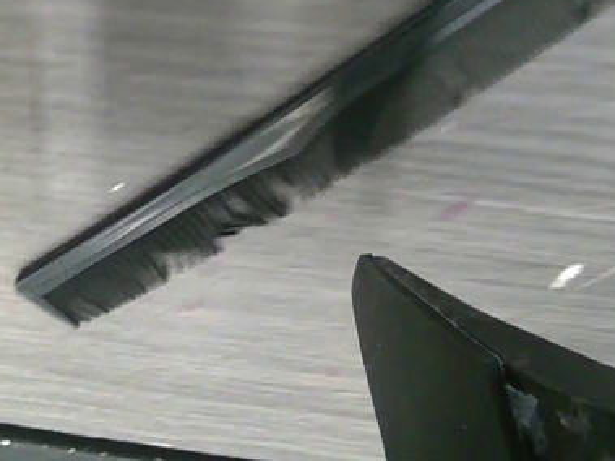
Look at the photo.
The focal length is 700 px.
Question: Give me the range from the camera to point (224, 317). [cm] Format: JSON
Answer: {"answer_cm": 19.5}

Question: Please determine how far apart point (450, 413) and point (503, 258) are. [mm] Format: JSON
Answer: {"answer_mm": 82}

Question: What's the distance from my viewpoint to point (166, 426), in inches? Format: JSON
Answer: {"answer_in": 9.0}

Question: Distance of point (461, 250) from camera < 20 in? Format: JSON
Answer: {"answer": true}

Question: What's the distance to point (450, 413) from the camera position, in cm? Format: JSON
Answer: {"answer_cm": 10.7}

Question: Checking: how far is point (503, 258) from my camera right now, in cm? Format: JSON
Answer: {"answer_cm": 18.3}

